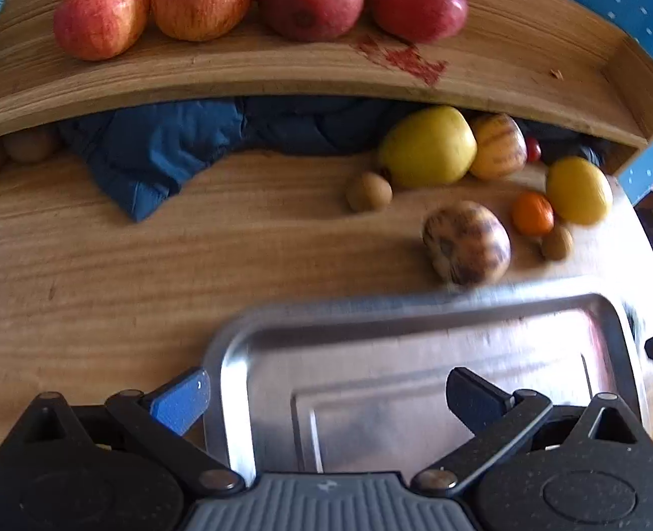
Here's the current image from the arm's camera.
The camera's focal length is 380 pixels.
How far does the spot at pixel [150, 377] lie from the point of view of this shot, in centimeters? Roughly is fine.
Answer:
17 cm
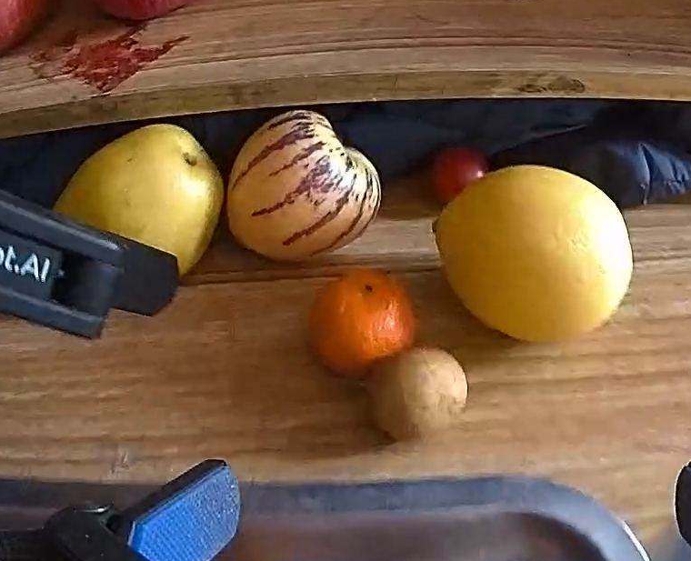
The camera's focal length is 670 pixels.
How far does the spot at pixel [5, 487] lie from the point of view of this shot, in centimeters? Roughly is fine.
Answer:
18 cm
